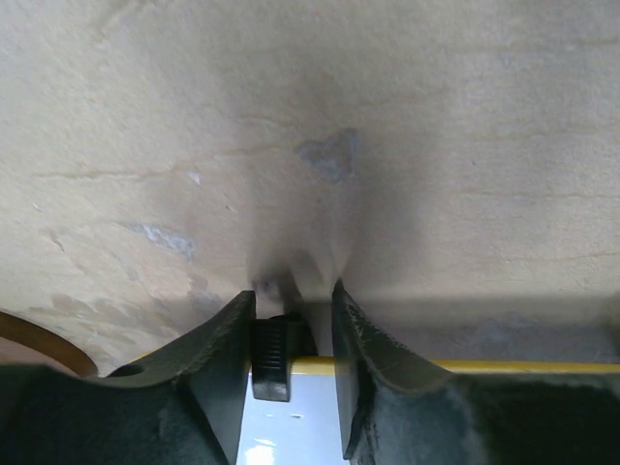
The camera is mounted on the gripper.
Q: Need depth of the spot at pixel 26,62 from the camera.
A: 0.092 meters.
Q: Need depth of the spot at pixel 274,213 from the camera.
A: 0.121 meters.
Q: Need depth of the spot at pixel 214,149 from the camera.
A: 0.105 meters.
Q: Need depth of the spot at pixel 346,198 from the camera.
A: 0.113 meters.
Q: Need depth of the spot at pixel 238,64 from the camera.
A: 0.087 meters.
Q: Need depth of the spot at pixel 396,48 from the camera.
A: 0.081 meters.
